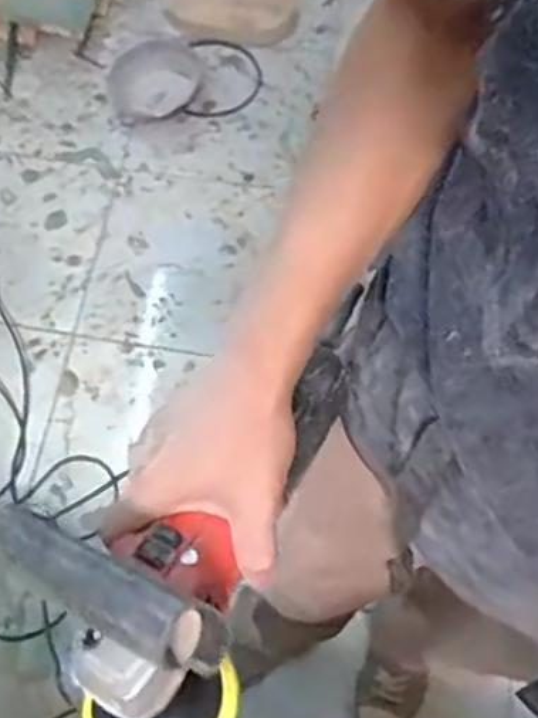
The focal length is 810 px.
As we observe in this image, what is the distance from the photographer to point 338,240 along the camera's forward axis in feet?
1.439

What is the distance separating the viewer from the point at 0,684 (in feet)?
3.667

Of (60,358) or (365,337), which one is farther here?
(60,358)

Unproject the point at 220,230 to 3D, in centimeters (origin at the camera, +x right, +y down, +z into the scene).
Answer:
(-9.8, -24.9, 156.0)

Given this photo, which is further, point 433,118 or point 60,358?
point 60,358

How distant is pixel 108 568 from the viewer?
1.204 ft

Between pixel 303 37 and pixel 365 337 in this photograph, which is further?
pixel 303 37

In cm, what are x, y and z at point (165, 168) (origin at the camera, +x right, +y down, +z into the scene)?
(-21.2, -38.4, 160.3)

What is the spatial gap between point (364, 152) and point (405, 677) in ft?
3.019

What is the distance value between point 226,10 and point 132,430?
981mm

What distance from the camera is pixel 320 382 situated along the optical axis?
1.660ft

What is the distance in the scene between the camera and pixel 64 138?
160.4 centimetres

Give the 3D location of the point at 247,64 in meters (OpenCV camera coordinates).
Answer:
(-0.051, -0.630, 1.723)

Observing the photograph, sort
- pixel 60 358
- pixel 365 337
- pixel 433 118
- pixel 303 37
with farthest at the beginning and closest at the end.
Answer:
pixel 303 37 → pixel 60 358 → pixel 365 337 → pixel 433 118

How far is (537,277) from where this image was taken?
29.9 cm

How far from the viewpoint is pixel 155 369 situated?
1427mm

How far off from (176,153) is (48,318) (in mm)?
443

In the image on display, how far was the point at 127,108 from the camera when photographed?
1637 millimetres

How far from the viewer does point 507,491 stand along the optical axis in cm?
40.6

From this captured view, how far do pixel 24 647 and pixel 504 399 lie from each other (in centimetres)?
100.1

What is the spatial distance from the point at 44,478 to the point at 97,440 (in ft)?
0.366

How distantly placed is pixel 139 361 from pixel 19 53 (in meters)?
0.746

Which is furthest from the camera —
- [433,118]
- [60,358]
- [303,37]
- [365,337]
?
[303,37]
